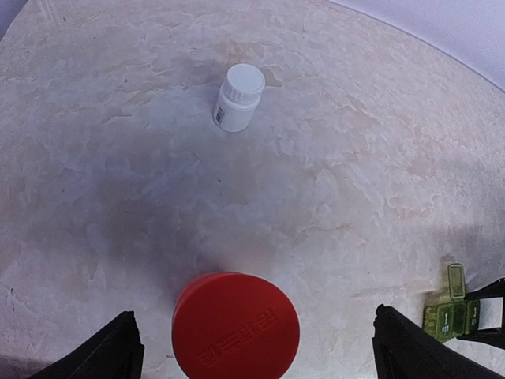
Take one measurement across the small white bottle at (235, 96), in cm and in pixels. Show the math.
Physical size ≈ 3.1 cm
Edge pixels: (220, 89), (256, 106)
Size in pixels = √((256 - 220)² + (106 - 89)²) = 40 px
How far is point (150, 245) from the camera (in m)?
0.198
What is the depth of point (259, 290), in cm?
10.4
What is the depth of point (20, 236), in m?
0.170
